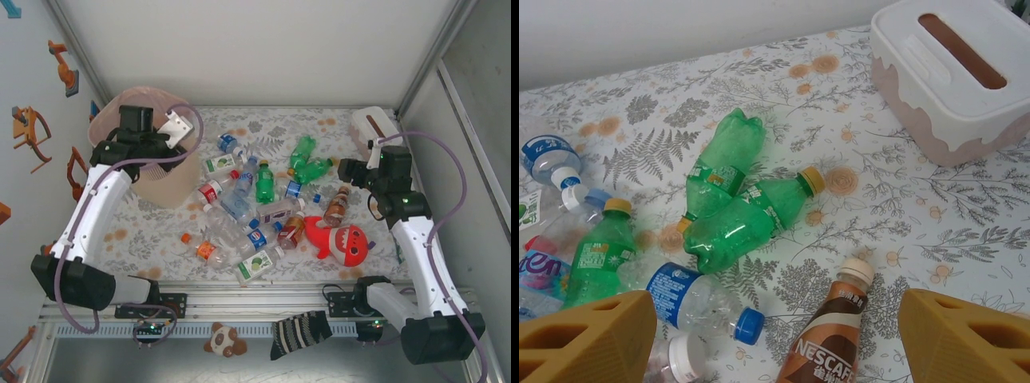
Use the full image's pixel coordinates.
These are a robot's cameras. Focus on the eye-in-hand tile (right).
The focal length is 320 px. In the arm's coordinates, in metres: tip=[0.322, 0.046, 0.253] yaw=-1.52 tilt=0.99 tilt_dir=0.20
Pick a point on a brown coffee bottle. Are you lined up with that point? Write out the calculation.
Brown coffee bottle: pixel (826, 343)
Spot straight below the gripper: (828, 344)
Error right in the image ≈ -0.001 m
Error up in the image ≈ 0.000 m
Image right, in the arm's axes = (cos(yaw), sin(yaw)) = (cos(-1.52), sin(-1.52)) = (0.051, -0.999)
Image up, in the arm's axes = (-sin(yaw), cos(yaw)) = (0.999, 0.051)
Move = error right × image right + error up × image up = -0.001 × (0.051, -0.999) + 0.000 × (0.999, 0.051) = (0.000, 0.001) m
New position = tip + move = (0.322, 0.046) + (0.000, 0.001) = (0.322, 0.047) m
Distance to move = √(0.000² + 0.001²) = 0.001 m
Lined up (within 0.02 m)? 0.001 < 0.02, so yes
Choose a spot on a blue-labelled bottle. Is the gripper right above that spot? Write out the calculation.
Blue-labelled bottle: pixel (691, 299)
Spot straight below the gripper: (828, 344)
Error right in the image ≈ -0.123 m
Error up in the image ≈ 0.038 m
Image right, in the arm's axes = (cos(yaw), sin(yaw)) = (cos(-1.52), sin(-1.52)) = (0.051, -0.999)
Image up, in the arm's axes = (-sin(yaw), cos(yaw)) = (0.999, 0.051)
Move = error right × image right + error up × image up = -0.123 × (0.051, -0.999) + 0.038 × (0.999, 0.051) = (0.032, 0.125) m
New position = tip + move = (0.322, 0.046) + (0.032, 0.125) = (0.354, 0.171) m
Distance to move = √(0.032² + 0.125²) = 0.129 m
Lined up (within 0.02 m)? 0.129 ≥ 0.02, so no
